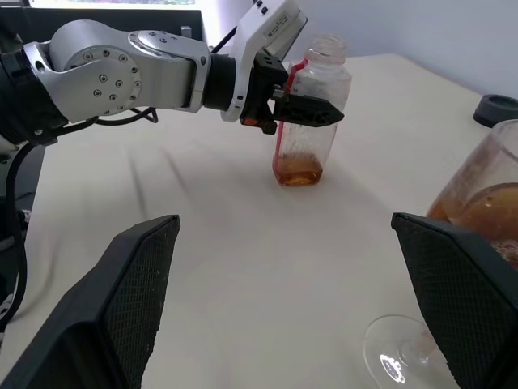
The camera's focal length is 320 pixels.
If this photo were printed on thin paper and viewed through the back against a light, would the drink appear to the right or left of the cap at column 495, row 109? right
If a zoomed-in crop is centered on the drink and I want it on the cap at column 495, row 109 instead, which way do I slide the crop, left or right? right
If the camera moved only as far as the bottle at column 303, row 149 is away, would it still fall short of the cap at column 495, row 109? yes
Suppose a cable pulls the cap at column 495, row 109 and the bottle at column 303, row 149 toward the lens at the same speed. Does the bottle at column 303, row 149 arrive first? yes
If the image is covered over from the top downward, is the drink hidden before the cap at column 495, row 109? no
